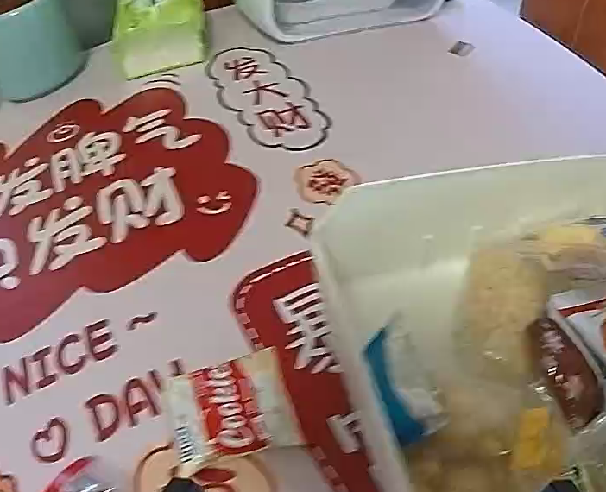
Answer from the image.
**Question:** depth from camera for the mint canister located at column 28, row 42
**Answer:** 52.0 centimetres

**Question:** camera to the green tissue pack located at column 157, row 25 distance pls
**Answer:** 53.7 centimetres

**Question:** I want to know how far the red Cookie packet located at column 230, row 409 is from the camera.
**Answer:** 29.2 centimetres

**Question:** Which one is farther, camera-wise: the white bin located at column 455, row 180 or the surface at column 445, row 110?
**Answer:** the surface at column 445, row 110

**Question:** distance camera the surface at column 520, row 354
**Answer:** 28.8 centimetres

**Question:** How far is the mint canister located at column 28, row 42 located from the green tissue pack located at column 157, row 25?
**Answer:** 15.4 centimetres

